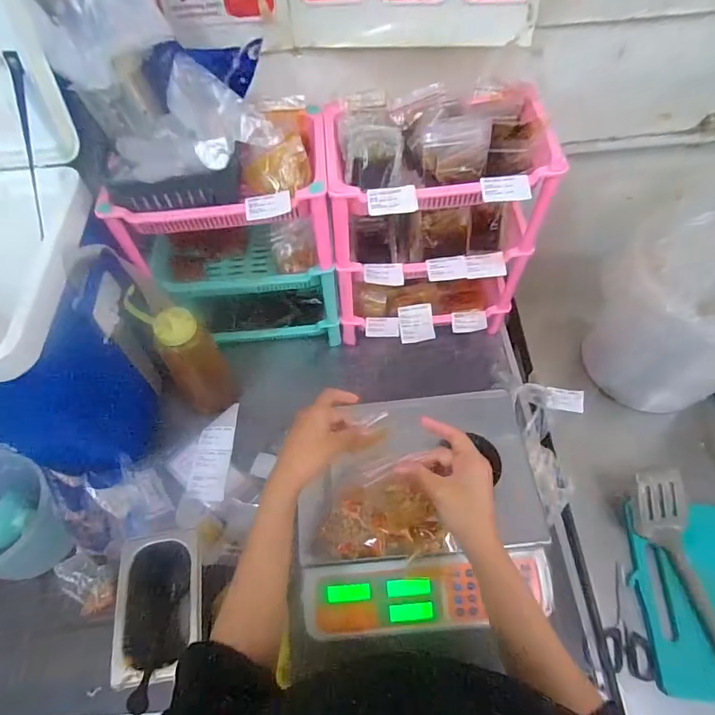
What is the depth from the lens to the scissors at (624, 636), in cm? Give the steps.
Edges: (615, 567), (646, 682)
True size across the view: about 16.0 cm
Apparent size = sqrt((646 - 615)^2 + (682 - 567)^2) = 119 px
Focal length: about 450 px
Distance from the camera = focal length * true size / apparent size = 450 * 16.0 / 119 = 60.5 cm
